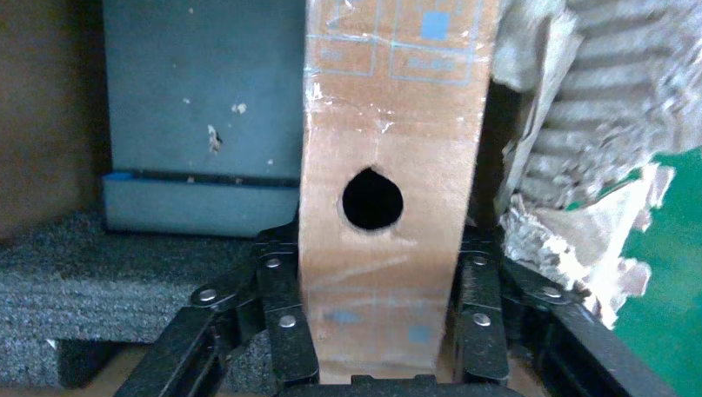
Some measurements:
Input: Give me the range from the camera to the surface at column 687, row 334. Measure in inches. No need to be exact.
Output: It's 12 in away.
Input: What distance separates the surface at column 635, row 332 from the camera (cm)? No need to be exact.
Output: Close to 31 cm.
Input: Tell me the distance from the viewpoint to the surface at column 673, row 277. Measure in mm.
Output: 296 mm from the camera.
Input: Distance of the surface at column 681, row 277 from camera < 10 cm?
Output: No.
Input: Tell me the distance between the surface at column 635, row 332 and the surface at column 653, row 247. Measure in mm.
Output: 76 mm or so.
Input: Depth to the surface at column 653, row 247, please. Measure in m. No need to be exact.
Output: Estimated at 0.29 m.
